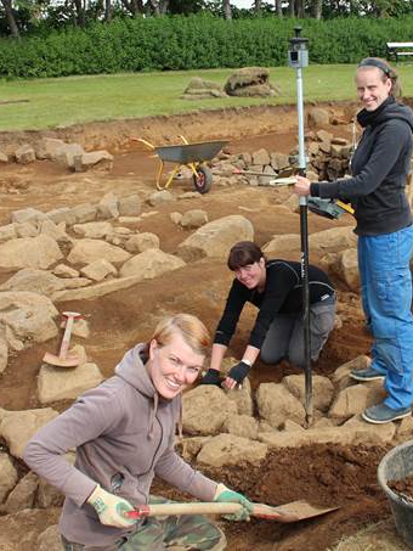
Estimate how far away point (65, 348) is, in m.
5.107
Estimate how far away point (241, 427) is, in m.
4.480
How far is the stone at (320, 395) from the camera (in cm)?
486.7
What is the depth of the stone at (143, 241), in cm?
761.7
